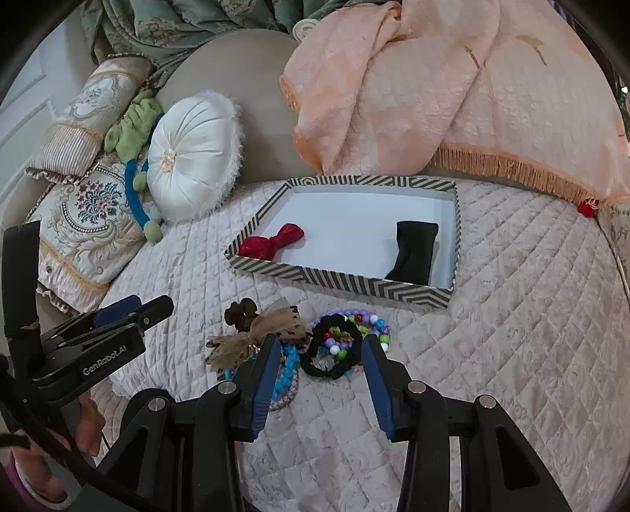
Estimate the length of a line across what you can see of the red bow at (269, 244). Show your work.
Real size ≈ 11.0 cm
Edges: (239, 255), (304, 233)
Apparent size = √((304 − 239)² + (255 − 233)²) = 69 px
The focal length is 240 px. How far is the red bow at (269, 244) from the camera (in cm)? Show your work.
Distance = focal length × real size / apparent size = 240 × 11.0 / 69 = 38.3 cm
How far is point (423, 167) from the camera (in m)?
0.410
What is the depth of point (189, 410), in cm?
6.7
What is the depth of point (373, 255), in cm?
32.1
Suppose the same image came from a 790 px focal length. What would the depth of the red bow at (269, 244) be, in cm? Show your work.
Distance = focal length × real size / apparent size = 790 × 11.0 / 69 = 125.9 cm
